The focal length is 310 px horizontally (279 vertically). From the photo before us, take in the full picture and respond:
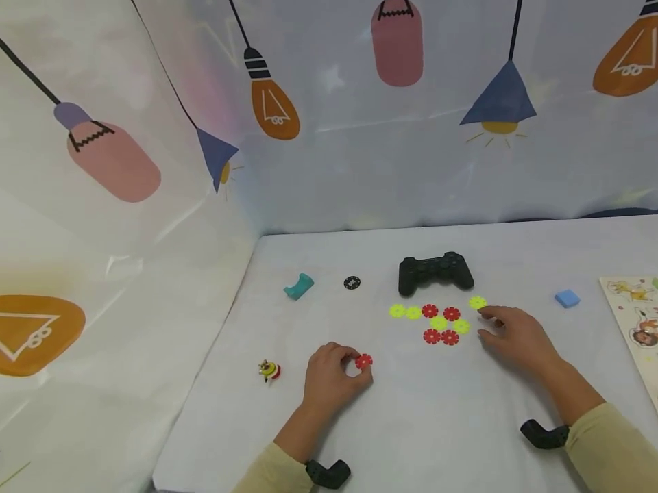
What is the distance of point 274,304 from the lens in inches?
28.37

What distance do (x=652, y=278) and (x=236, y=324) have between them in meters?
0.832

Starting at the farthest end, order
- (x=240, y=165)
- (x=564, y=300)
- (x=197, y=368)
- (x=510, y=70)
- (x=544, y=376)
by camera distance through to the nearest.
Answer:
(x=240, y=165) > (x=197, y=368) > (x=564, y=300) > (x=510, y=70) > (x=544, y=376)

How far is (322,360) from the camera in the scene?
524mm

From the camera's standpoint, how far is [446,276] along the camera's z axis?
2.016 feet

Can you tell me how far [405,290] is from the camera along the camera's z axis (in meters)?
0.646

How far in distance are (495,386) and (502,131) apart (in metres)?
0.504

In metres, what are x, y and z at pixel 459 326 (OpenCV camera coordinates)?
(0.249, 0.171, 0.572)

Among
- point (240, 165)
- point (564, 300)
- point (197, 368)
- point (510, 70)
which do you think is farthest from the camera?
point (240, 165)

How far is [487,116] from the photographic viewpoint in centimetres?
53.6

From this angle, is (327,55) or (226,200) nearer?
(327,55)

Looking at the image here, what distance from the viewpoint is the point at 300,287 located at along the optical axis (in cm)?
71.9

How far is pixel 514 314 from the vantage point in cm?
47.1

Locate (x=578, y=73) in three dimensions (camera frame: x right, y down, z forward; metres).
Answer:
(0.405, -0.313, 0.464)

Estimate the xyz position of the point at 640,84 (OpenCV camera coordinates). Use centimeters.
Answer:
(50.7, -29.6, 45.2)

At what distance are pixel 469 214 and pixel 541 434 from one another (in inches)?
20.44

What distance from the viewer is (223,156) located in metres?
0.670

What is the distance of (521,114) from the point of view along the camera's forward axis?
20.42 inches

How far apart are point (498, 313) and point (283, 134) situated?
1.813 ft

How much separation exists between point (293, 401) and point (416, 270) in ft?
1.161

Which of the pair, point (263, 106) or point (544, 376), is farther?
point (263, 106)

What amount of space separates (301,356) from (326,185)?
0.414m

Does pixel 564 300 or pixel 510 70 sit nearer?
pixel 510 70
